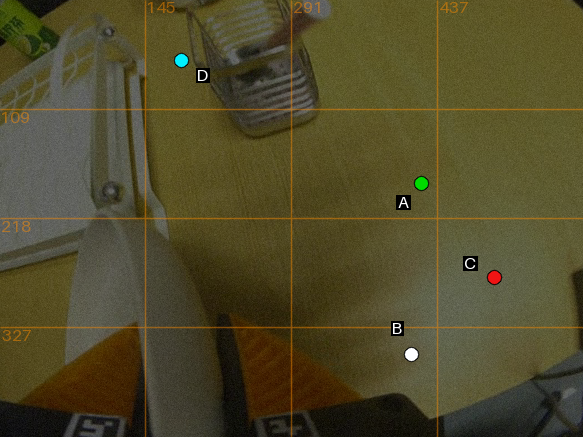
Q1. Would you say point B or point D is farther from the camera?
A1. point D

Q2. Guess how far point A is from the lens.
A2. 10.4 in

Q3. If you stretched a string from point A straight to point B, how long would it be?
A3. 5.5 in

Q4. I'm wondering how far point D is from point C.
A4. 15.1 in

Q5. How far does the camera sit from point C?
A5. 9.1 in

